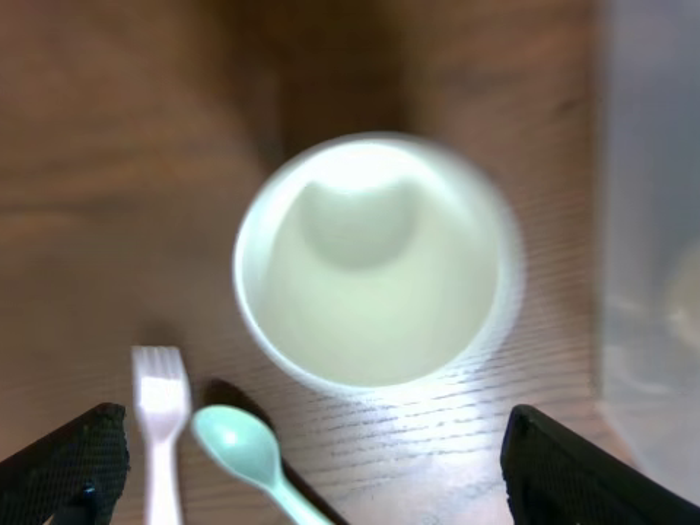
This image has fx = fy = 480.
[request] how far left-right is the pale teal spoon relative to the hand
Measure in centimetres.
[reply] 3.6 cm to the left
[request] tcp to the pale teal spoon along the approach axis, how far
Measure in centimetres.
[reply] ~10.3 cm
